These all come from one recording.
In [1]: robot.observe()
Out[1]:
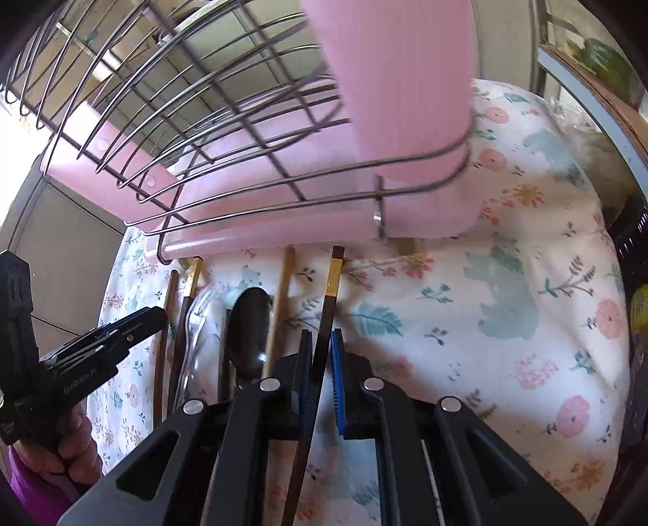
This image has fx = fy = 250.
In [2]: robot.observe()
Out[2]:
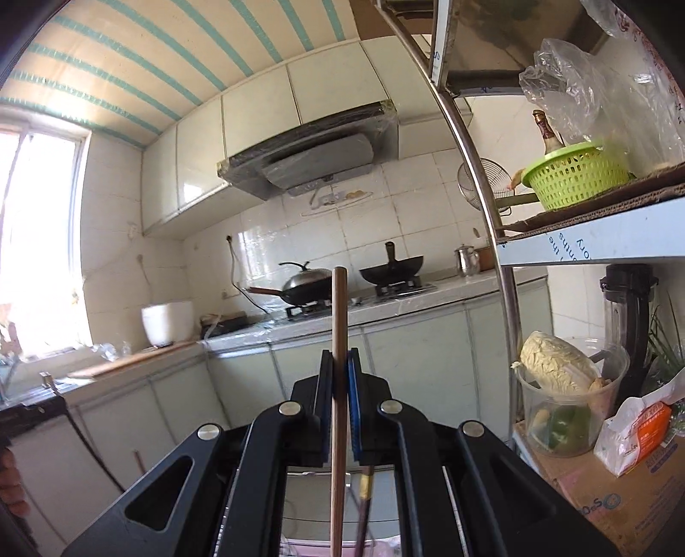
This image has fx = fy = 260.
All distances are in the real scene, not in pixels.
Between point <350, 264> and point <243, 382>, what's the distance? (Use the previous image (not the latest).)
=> 9.4 centimetres
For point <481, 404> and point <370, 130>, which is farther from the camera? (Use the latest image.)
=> Point <370, 130>
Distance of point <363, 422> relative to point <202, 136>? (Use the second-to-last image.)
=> 11.7 centimetres
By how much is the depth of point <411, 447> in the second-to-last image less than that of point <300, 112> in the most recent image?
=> 105.9 centimetres
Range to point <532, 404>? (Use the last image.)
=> 40.7 centimetres
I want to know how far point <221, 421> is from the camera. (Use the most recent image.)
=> 108.3 centimetres
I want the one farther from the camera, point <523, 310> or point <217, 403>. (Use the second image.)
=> Point <217, 403>
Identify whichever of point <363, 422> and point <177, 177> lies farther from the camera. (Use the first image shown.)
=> Point <177, 177>
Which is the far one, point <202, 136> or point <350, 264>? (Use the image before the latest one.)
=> Point <350, 264>
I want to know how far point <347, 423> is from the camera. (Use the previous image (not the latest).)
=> 6.4 centimetres
